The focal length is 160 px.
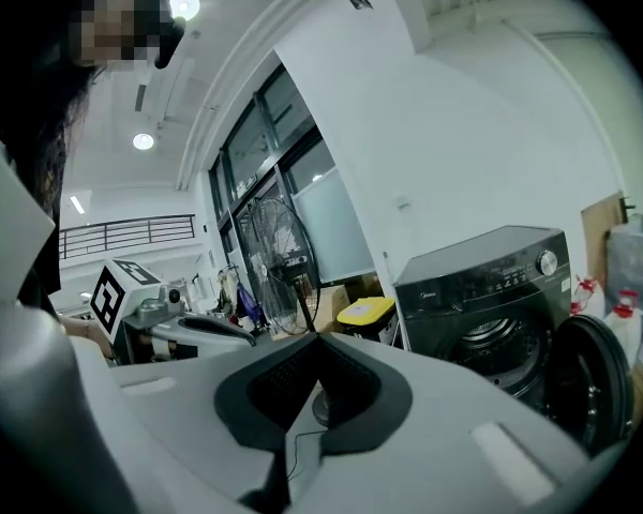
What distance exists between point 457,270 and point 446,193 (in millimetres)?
826

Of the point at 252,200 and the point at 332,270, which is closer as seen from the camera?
the point at 332,270

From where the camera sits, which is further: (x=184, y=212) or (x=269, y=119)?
(x=184, y=212)

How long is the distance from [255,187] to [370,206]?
2099mm

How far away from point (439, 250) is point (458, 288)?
46.9 cm

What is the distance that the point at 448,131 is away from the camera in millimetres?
773

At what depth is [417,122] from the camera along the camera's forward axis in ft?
2.876

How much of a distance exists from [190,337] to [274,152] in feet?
8.423

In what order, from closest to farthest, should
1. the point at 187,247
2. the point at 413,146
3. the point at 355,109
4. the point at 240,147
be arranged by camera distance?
the point at 413,146 → the point at 355,109 → the point at 240,147 → the point at 187,247

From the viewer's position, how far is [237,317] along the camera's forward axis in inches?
113.51

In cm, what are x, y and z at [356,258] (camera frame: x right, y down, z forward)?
(38.4, 1.8, 176.0)

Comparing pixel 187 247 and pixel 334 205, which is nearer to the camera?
pixel 334 205

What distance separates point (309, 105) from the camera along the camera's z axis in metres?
1.319

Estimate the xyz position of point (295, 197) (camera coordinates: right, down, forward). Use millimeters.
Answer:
(-357, -812, 2110)

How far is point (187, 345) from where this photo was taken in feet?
0.344

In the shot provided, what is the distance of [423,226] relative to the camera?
40.84 inches

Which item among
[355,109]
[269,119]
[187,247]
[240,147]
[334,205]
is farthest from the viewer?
[187,247]

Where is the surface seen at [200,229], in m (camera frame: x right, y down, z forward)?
(-3.327, -0.751, 3.815)

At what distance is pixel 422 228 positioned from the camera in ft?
3.432

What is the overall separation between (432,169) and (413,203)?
28.3 cm

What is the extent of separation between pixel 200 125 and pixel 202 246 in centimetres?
314.0

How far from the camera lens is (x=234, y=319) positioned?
2913 millimetres

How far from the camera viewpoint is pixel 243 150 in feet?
9.011
